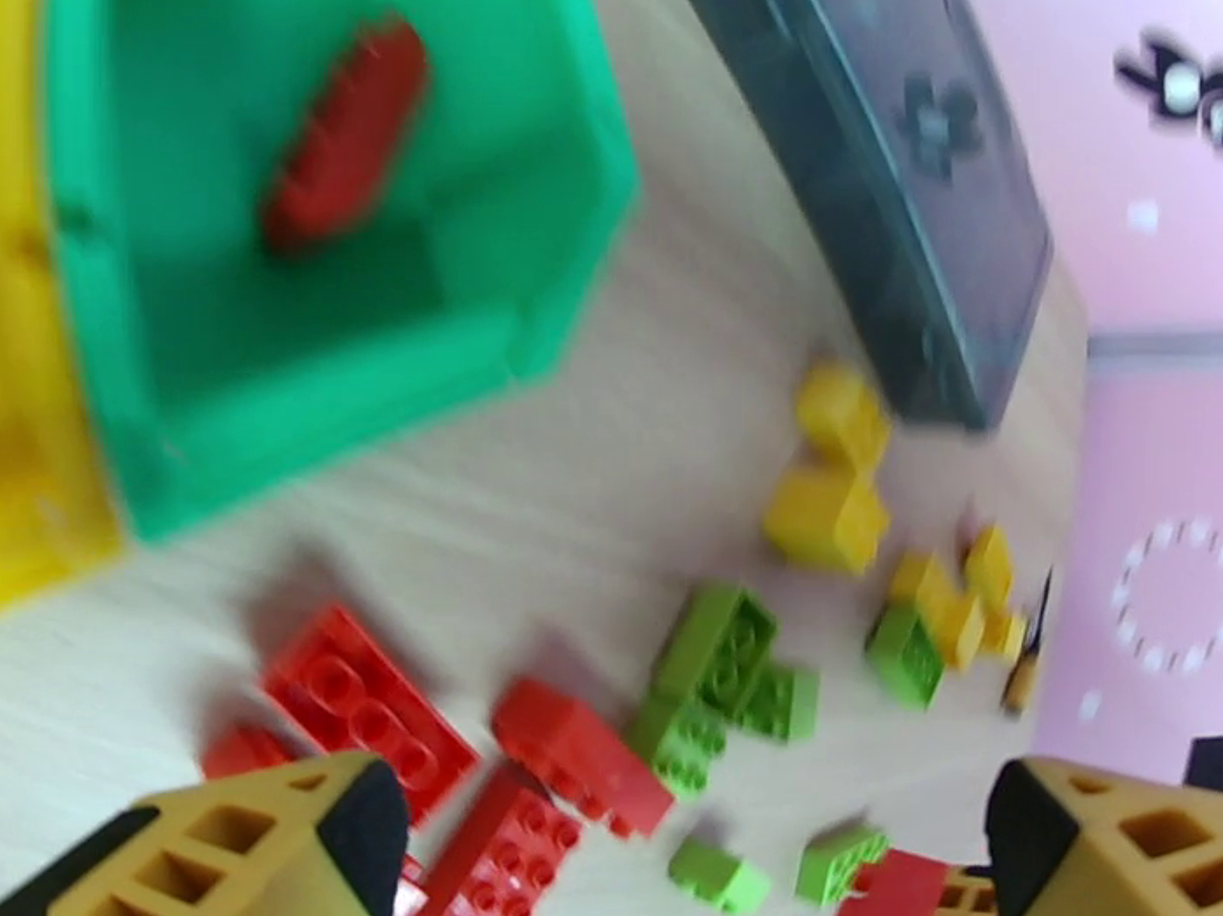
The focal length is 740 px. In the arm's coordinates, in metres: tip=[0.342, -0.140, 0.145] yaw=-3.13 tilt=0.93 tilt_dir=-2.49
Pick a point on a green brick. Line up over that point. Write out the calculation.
Green brick: at (731, 885)
Going straight down, the gripper lands at: (368, 639)
Offset right in the picture ~ 0.134 m
Offset up in the picture ~ -0.127 m
Picture right, in the arm's axes = (cos(yaw), sin(yaw)) = (cos(-3.13), sin(-3.13)) = (-1.000, -0.012)
Picture up, in the arm's axes = (-sin(yaw), cos(yaw)) = (0.012, -1.000)
Move = offset right * picture right + offset up * picture up = 0.134 * (-1.000, -0.012) + (-0.127) * (0.012, -1.000) = (-0.136, 0.125) m
Target = tip + move = (0.342, -0.140) + (-0.136, 0.125) = (0.206, -0.015) m
Length of the move = sqrt((-0.136)**2 + 0.125**2) = 0.185 m
Lined up already (within 0.02 m)? 0.185 >= 0.02, so no
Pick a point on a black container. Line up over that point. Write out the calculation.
Black container: at (833, 9)
Going straight down, the gripper lands at: (368, 639)
Offset right in the picture ~ 0.152 m
Offset up in the picture ~ 0.223 m
Picture right, in the arm's axes = (cos(yaw), sin(yaw)) = (cos(-3.13), sin(-3.13)) = (-1.000, -0.012)
Picture up, in the arm's axes = (-sin(yaw), cos(yaw)) = (0.012, -1.000)
Move = offset right * picture right + offset up * picture up = 0.152 * (-1.000, -0.012) + 0.223 * (0.012, -1.000) = (-0.149, -0.225) m
Target = tip + move = (0.342, -0.140) + (-0.149, -0.225) = (0.193, -0.365) m
Length of the move = sqrt((-0.149)**2 + (-0.225)**2) = 0.270 m
Lined up already (within 0.02 m)? 0.270 >= 0.02, so no
